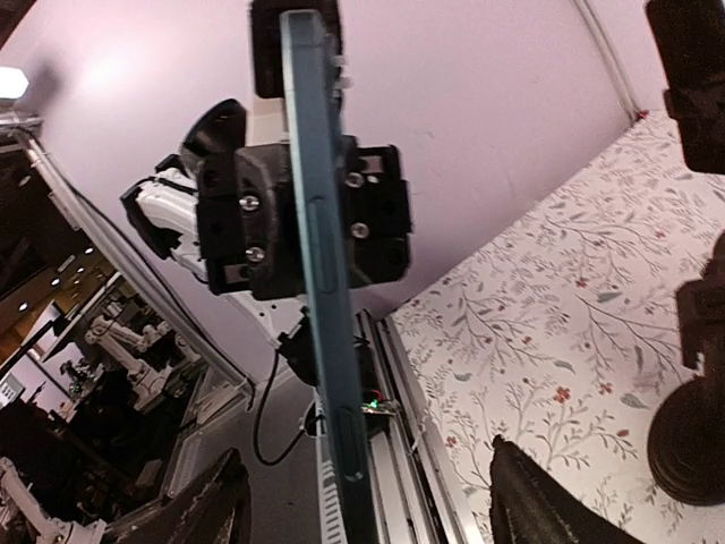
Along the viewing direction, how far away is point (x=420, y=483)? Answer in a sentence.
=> The camera is 36.5 cm from point (x=420, y=483).
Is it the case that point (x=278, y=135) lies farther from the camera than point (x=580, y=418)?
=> nope
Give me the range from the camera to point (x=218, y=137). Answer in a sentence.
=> The camera is 22.8 cm from point (x=218, y=137).
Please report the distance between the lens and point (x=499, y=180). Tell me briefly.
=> 69.6 cm, roughly.
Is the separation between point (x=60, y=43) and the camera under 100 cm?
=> yep
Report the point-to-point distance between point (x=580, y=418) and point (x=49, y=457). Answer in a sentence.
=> I get 299.7 cm.
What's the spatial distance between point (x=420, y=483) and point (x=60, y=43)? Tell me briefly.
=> About 91.7 cm.
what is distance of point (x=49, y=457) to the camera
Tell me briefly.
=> Approximately 179.5 cm.
